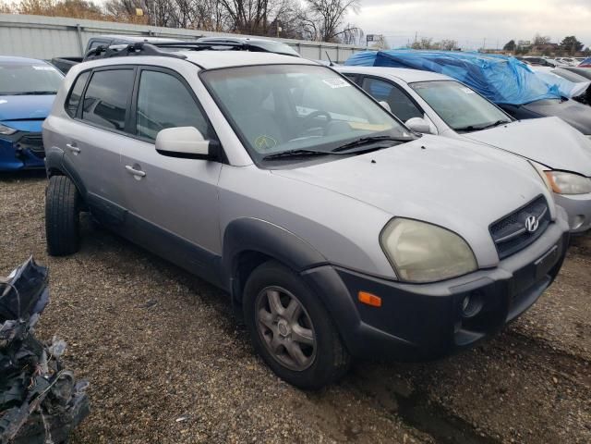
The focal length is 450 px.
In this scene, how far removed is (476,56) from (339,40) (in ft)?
129

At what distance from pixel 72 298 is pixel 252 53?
2.26 metres

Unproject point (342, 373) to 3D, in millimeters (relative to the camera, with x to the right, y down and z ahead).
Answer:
(238, 770, 2281)

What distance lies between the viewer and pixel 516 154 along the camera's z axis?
163 inches

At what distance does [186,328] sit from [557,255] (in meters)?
2.26

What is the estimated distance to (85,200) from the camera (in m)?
3.90

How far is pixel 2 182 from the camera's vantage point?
6.39m

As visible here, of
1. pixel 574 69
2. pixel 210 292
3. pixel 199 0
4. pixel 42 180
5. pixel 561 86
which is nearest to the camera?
pixel 210 292

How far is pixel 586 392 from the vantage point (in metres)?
2.41

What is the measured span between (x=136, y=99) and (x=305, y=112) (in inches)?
49.9

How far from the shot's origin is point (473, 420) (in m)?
2.23

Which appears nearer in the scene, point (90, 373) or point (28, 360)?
point (28, 360)

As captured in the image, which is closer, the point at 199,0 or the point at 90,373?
the point at 90,373

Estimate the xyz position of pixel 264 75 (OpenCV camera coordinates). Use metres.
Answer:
(-0.21, -0.97, 2.98)

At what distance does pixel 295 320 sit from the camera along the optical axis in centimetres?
230

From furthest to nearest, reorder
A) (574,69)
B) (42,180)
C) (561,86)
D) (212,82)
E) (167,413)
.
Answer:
(574,69)
(561,86)
(42,180)
(212,82)
(167,413)

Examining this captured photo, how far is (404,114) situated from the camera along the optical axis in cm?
490

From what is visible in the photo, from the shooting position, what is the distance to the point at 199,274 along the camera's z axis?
2.95 metres

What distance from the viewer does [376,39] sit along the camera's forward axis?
112 ft

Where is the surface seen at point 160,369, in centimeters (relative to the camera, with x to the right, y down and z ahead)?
(-78, 85, 258)

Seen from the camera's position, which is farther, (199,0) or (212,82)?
(199,0)

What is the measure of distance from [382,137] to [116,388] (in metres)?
2.16

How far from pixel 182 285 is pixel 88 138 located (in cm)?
142
